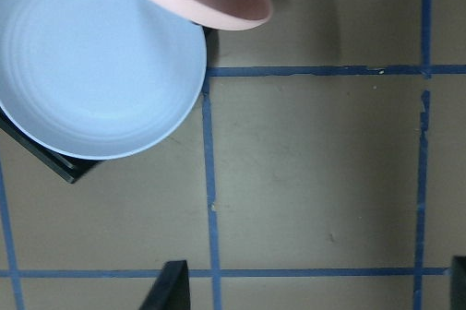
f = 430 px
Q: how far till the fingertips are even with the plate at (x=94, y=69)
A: 28.3 centimeters
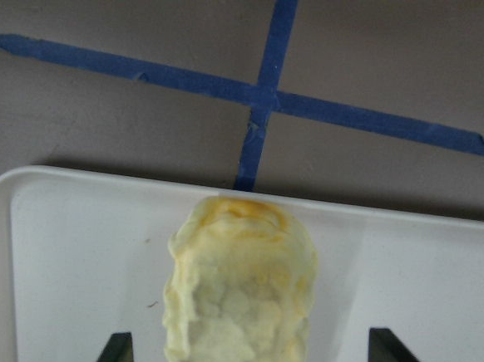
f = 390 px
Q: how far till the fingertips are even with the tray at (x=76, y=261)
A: 5.9 centimeters
